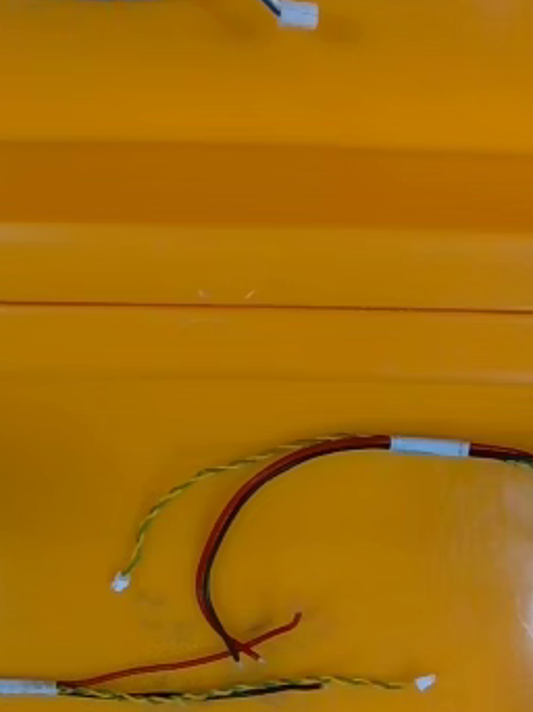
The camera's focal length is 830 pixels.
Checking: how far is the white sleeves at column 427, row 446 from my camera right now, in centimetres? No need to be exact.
about 23 centimeters
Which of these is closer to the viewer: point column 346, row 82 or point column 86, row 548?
point column 346, row 82
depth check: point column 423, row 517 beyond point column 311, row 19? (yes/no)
yes
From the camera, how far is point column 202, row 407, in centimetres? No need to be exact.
about 23 centimeters
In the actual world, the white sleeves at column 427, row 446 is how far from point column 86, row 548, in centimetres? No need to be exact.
about 11 centimeters
